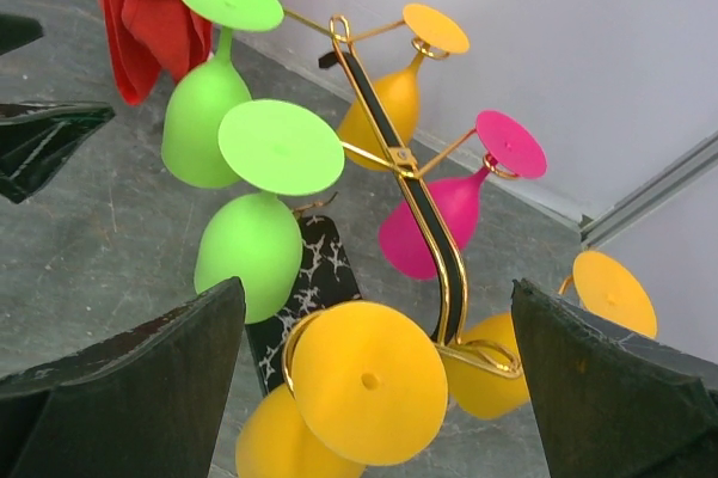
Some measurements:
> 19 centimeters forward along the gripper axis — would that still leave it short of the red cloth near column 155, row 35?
Yes
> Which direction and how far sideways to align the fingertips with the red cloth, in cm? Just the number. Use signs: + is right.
-21.2
